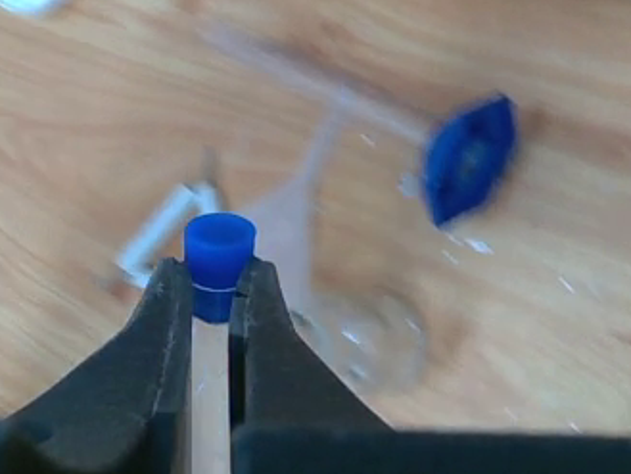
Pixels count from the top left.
Prompt: Which is closer: the blue-capped tube at 219,242, the spot at 461,39? Answer in a sentence.
Response: Of the spot at 461,39 and the blue-capped tube at 219,242, the one nearer the lens is the blue-capped tube at 219,242.

Prompt: Depth-wise, which is further back, the spot at 622,187 or the spot at 129,0? Answer in a sentence.
Response: Seen from the camera, of the spot at 622,187 and the spot at 129,0 the further one is the spot at 129,0.

Prompt: Work out how far the blue-capped tube at 219,242 is from the spot at 100,252. Answer in a sentence.
Response: The distance from the blue-capped tube at 219,242 to the spot at 100,252 is 330 mm.

Prompt: Please report how much more distance separates the camera from the spot at 18,43 than from the spot at 516,60. Answer in a sentence.
Response: Depth-wise, the spot at 18,43 exceeds the spot at 516,60 by 148 mm.

Prompt: depth from camera for the spot at 100,252
Answer in a sentence.
Response: Along the camera's viewing axis, the spot at 100,252 is 452 mm out.

Prompt: Compute the norm of the vector from the spot at 622,187 to the spot at 129,0. Reply in plain English.
Response: Straight-line distance, the spot at 622,187 to the spot at 129,0: 282 mm.

Prompt: Has the spot at 570,248 got more than 500 mm of space between it and the camera?
Response: No

